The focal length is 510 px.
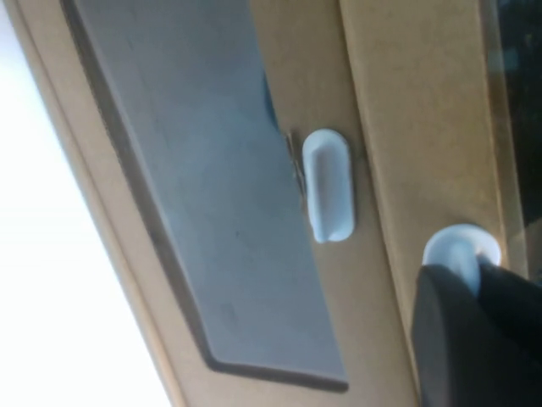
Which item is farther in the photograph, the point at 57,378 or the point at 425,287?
the point at 57,378

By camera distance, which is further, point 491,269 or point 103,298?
point 103,298

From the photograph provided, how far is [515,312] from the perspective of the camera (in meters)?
0.092

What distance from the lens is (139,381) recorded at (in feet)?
0.852

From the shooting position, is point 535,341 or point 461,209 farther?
point 461,209

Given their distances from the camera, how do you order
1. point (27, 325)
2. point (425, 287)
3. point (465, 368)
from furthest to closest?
point (27, 325), point (425, 287), point (465, 368)

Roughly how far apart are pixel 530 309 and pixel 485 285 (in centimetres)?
1.1

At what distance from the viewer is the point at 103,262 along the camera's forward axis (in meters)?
0.245

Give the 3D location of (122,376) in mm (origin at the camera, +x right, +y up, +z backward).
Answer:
(-69, -82, -251)

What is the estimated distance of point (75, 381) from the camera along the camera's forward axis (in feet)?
0.752

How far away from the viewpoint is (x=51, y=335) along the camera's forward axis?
8.67 inches

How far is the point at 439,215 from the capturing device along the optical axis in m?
0.113

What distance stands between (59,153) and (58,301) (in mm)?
65

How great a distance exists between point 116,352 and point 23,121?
0.115 metres

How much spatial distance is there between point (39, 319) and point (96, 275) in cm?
3.3

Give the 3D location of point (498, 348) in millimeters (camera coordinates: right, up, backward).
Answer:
(35, -21, -78)

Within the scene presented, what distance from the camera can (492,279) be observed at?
105 mm

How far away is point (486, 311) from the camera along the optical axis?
9.5 centimetres

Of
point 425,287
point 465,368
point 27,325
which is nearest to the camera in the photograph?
point 465,368

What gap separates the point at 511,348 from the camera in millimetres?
77

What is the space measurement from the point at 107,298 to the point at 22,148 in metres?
0.079

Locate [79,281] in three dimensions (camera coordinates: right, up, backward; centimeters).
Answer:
(-8.4, -3.3, -23.3)
